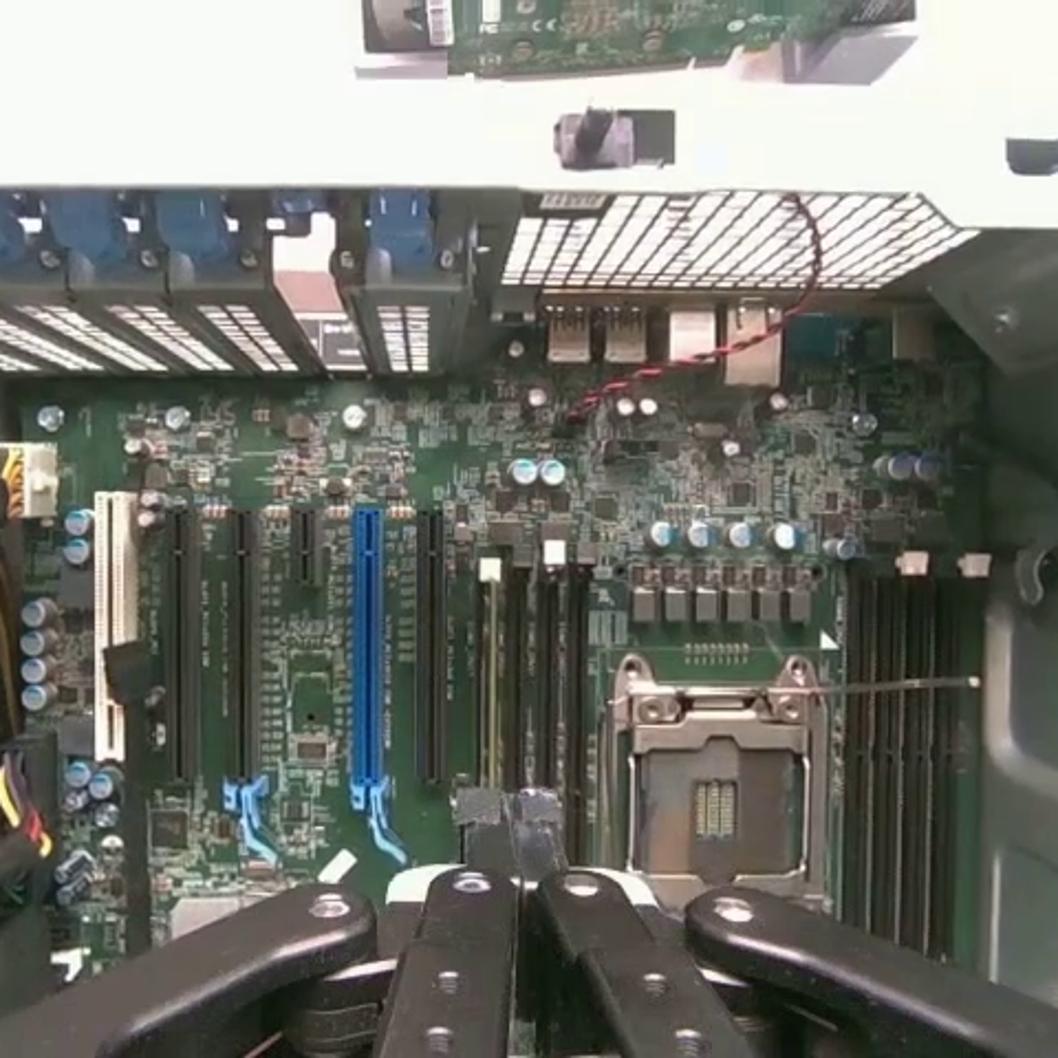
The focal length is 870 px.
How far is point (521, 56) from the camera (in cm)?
27.4
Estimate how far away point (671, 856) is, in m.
0.288
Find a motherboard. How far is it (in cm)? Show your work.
Pixel: (331, 605)
Opposite edges: (25, 677), (845, 613)
Apparent size = sqrt((845 - 25)^2 + (677 - 613)^2) = 822 px
True size: about 27.2 cm
Depth = focal length * true size / apparent size = 870 * 27.2 / 822 = 28.8 cm
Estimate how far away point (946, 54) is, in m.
0.305
